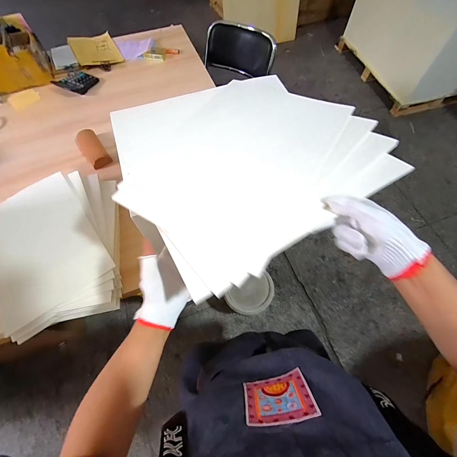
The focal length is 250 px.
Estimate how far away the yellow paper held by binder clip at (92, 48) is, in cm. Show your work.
Opposite edges: (67, 38), (124, 61)
Real span ≈ 27.8 cm
Span in pixels = √((124 - 67)² + (61 - 38)²) = 61 px
Distance = focal length · real span / span in pixels = 250 · 27.8 / 61 = 113.9 cm
